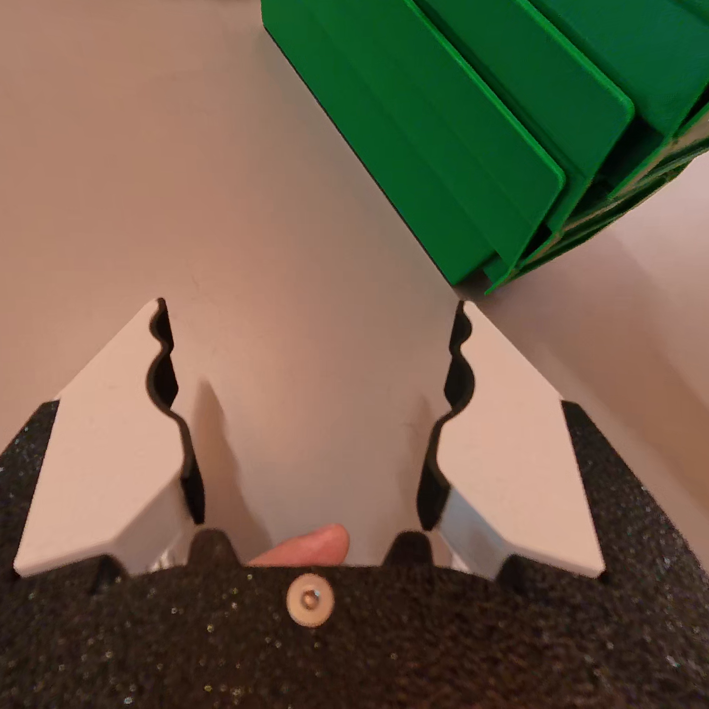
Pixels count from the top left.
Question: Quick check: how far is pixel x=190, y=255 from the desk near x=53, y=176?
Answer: roughly 96 mm

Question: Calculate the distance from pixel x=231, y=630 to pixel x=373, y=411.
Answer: roughly 167 mm

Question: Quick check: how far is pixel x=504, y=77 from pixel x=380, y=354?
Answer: roughly 138 mm

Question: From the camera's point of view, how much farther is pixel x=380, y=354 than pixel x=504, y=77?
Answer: roughly 72 mm

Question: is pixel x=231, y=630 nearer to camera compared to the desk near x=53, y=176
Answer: yes

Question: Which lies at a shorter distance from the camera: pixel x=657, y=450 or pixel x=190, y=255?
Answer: pixel x=190, y=255

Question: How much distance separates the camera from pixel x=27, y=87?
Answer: roughly 217 mm

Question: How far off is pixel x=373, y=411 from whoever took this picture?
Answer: roughly 213 mm

